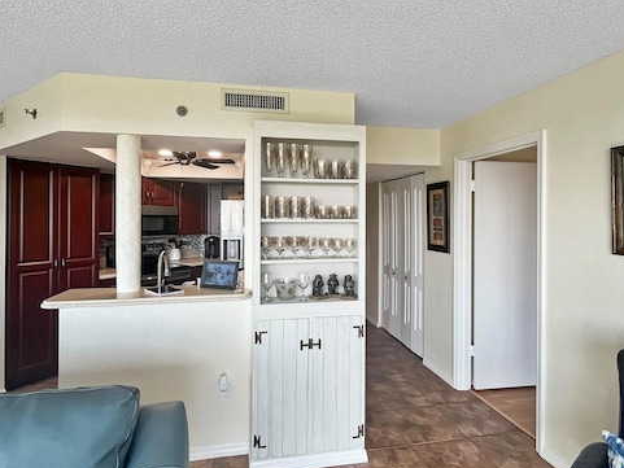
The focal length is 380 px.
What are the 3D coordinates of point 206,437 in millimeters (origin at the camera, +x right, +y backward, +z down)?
(-698, -2615, 1334)

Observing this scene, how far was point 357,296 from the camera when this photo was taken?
2621mm

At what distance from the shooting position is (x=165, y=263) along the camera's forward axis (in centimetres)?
298

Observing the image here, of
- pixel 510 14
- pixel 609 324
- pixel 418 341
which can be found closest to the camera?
pixel 510 14

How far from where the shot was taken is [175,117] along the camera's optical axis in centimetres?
242

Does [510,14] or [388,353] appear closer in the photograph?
[510,14]

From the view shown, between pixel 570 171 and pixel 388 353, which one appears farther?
pixel 388 353

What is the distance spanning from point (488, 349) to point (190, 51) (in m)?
3.45

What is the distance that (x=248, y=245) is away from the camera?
2642 mm

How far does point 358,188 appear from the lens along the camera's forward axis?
2562mm

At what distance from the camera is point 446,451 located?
2.66 m

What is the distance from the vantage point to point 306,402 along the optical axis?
251cm

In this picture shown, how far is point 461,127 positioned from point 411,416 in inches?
98.2

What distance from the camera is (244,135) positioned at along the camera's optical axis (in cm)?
252

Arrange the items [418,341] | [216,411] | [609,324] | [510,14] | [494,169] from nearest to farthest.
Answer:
[510,14]
[609,324]
[216,411]
[494,169]
[418,341]

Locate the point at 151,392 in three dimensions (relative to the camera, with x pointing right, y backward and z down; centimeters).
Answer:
(-104, -253, 101)

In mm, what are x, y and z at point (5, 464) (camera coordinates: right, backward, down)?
(-878, -1133, 655)

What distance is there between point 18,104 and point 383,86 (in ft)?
8.58

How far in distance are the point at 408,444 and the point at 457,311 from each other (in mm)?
1260

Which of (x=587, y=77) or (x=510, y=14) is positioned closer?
(x=510, y=14)

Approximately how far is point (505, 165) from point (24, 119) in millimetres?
3936

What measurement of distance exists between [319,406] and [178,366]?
956 millimetres

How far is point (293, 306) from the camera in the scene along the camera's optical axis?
2.47m
